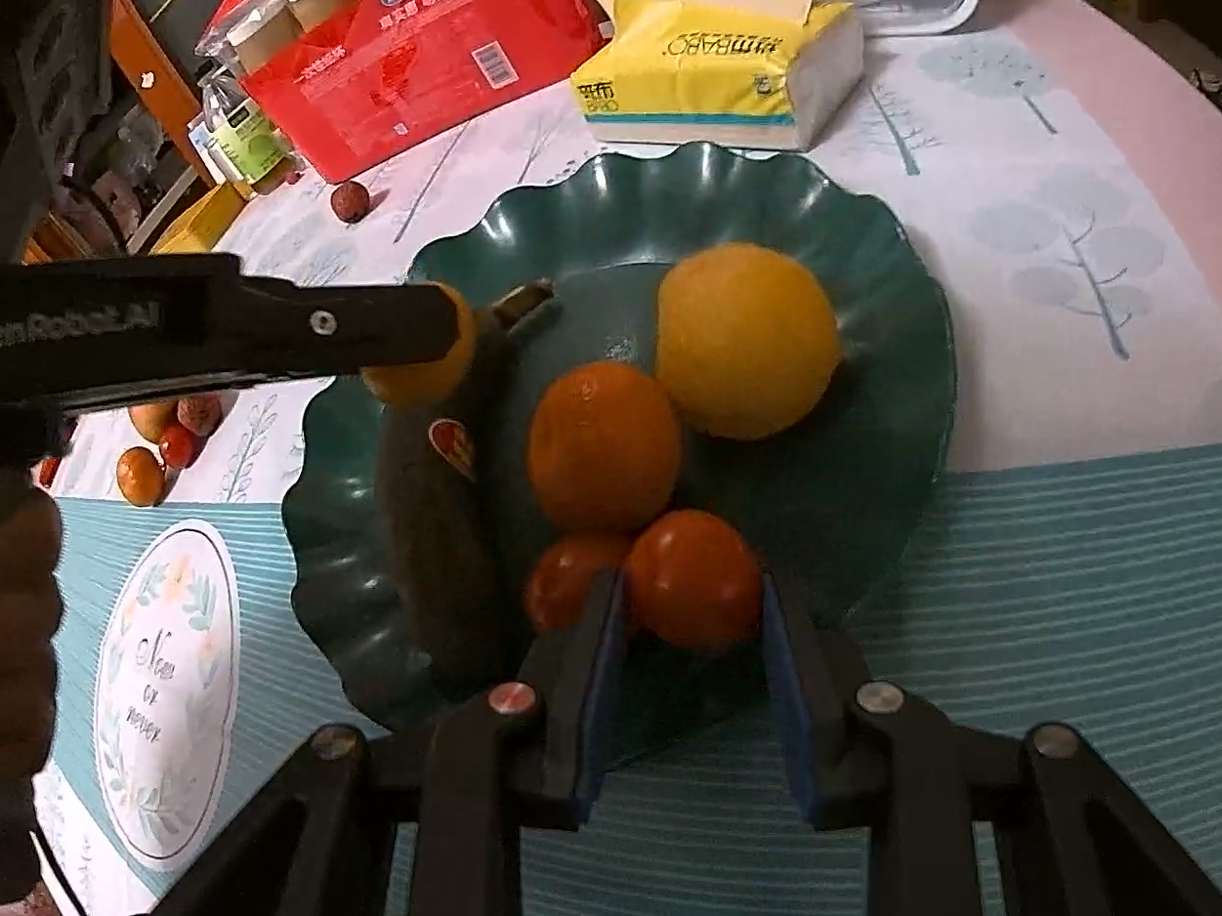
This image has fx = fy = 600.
Prompt: To centre the green plate near (827, 499) in the photo, should the green plate near (827, 499) be slid right or left, as seen from the camera?
Response: Left.

Prompt: If you index the photo as a matrix with rows counted from the top, does the yellow round fruit near (746, 323) sit in an earlier row than the tomato near (692, 574)?
Response: Yes.

